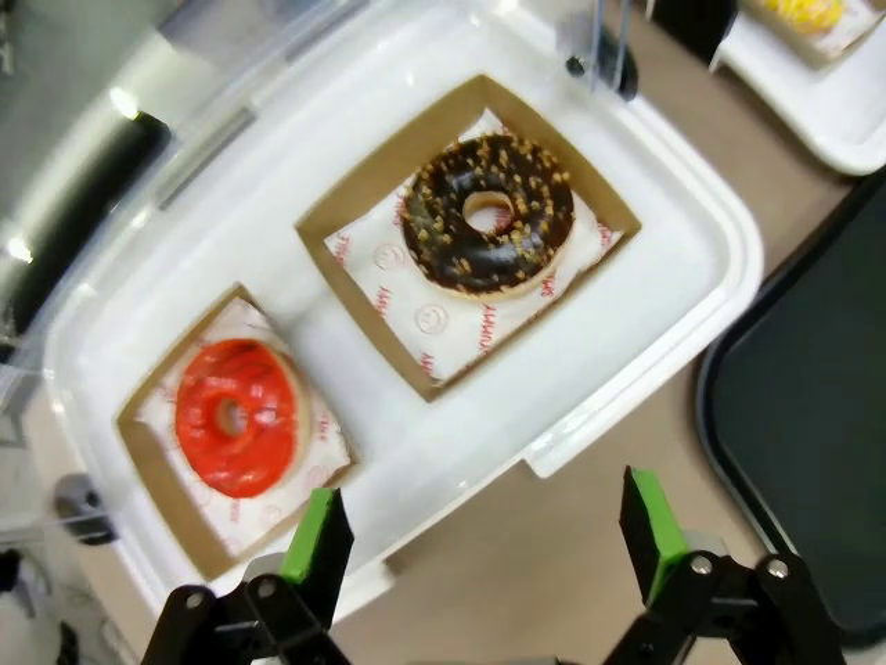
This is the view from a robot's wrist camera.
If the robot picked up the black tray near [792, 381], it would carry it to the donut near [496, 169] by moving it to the left in the frame.
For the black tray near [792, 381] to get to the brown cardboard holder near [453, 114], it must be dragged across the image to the left.
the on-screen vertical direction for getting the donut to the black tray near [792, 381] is down
